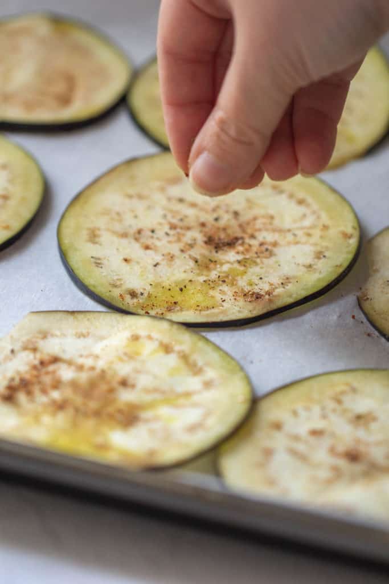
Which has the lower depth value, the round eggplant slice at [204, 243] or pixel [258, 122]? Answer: Pixel [258, 122]
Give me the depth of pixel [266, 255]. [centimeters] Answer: 34.5 cm
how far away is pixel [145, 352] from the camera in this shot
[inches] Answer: 11.9 in
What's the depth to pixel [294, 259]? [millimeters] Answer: 343 mm
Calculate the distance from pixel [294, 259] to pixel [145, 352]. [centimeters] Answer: 6.8 cm
